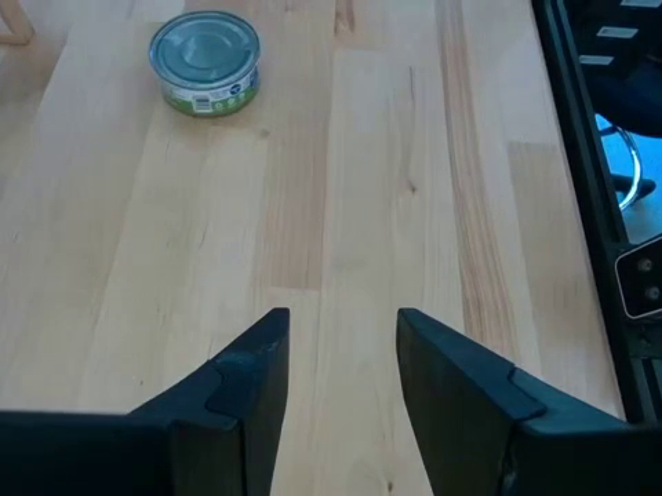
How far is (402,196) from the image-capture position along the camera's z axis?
0.333 m

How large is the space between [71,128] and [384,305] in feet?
0.885

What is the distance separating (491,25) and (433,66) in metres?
0.084

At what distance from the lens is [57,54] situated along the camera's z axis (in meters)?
0.358

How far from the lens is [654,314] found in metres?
0.276

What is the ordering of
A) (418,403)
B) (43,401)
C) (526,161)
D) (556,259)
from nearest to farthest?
(418,403) → (43,401) → (556,259) → (526,161)

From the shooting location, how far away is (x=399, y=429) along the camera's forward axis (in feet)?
0.861

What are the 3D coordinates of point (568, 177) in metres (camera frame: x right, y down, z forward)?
(0.180, -0.054, 0.357)

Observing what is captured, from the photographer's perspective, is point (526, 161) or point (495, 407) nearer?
point (495, 407)

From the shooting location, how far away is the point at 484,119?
37.4 cm

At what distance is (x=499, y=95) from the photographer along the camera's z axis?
0.387 m

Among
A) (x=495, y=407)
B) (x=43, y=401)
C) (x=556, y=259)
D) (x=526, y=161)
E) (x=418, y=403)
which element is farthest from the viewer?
(x=526, y=161)

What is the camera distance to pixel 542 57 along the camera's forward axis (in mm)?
414

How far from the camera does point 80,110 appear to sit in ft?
1.099

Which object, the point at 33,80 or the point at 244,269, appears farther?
the point at 33,80

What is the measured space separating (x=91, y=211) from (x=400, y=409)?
0.800ft

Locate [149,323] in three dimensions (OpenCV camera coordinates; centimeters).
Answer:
(-11.4, 4.7, 27.1)

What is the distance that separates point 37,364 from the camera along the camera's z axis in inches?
9.95

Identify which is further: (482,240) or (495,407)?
(482,240)

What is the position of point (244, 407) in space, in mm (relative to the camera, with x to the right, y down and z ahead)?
(-12, 22, 59)

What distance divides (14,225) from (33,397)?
0.121 m

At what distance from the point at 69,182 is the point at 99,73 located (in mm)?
108
